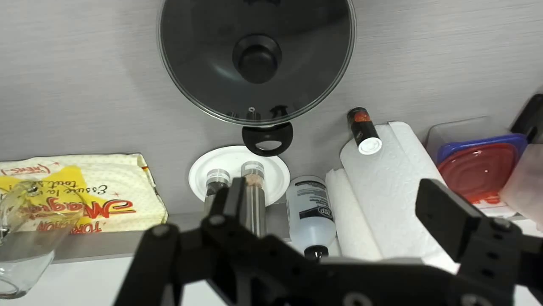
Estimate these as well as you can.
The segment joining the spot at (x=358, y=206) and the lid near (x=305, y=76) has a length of 0.27 meters.
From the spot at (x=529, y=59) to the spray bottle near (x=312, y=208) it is 0.48 meters.
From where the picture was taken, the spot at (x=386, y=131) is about 0.61 meters away.
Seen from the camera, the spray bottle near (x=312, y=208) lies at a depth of 0.66 meters.
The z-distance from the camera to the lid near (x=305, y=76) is 0.47 meters.
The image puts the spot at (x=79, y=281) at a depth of 0.79 meters.
